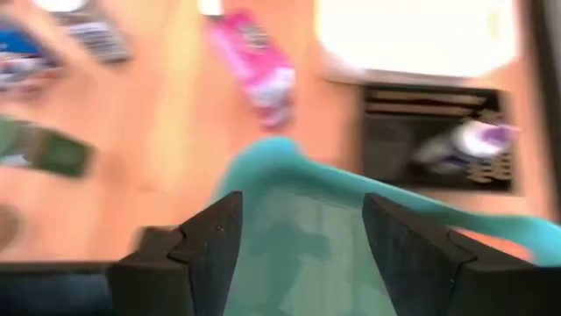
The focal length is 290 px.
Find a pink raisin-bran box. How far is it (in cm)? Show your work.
Location: (264, 69)
Opposite edges: (238, 77), (282, 52)
Size in pixels = √((282 − 238)² + (77 − 52)²) = 51 px
Actual size ≈ 4.1 cm
Distance = focal length × actual size ÷ size in pixels = 290 × 4.1 ÷ 51 = 23.3 cm
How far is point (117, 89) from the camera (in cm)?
35.8
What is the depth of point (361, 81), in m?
0.348
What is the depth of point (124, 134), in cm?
34.4
